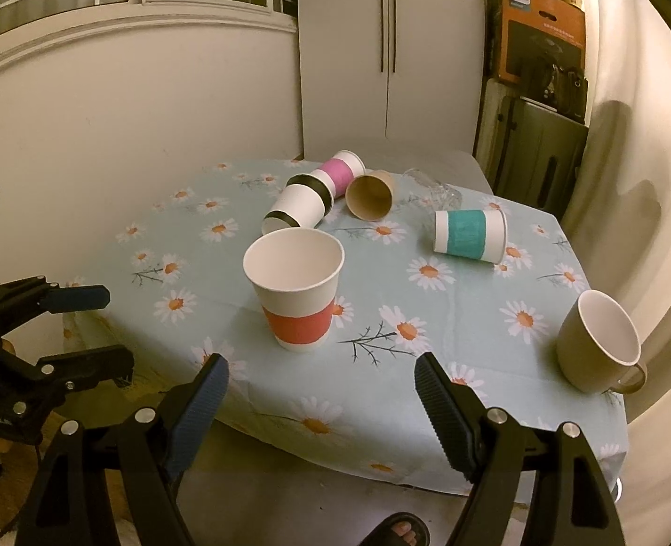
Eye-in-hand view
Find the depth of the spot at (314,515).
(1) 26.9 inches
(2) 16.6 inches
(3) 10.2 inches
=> (2) 16.6 inches
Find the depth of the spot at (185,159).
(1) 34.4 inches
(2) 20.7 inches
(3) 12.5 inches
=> (1) 34.4 inches
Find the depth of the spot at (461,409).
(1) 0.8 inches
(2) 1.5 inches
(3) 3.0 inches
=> (3) 3.0 inches
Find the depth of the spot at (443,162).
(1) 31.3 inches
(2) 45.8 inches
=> (1) 31.3 inches
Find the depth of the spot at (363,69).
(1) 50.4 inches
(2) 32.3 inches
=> (1) 50.4 inches
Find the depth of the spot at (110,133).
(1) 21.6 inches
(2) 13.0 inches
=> (1) 21.6 inches
